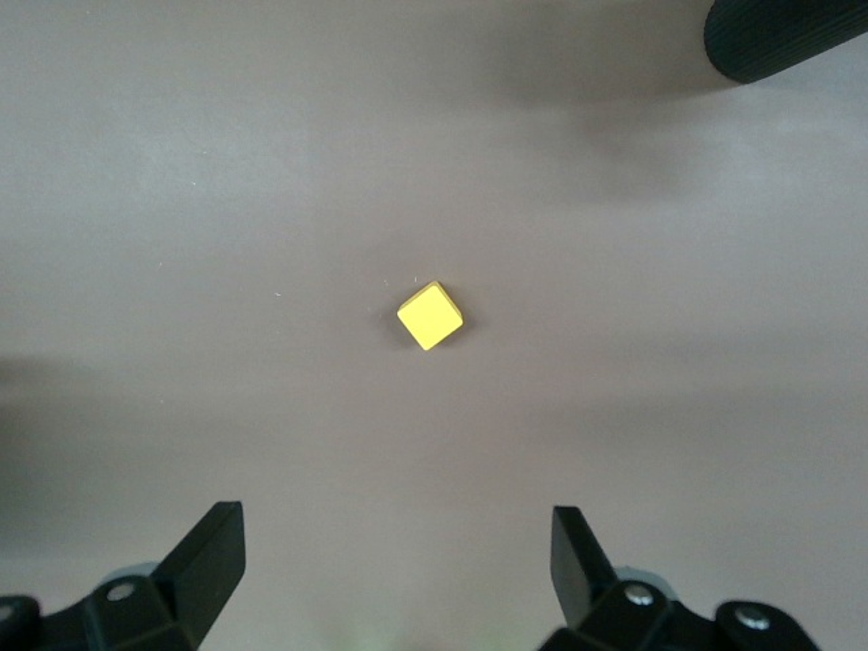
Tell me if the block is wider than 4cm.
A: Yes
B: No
A
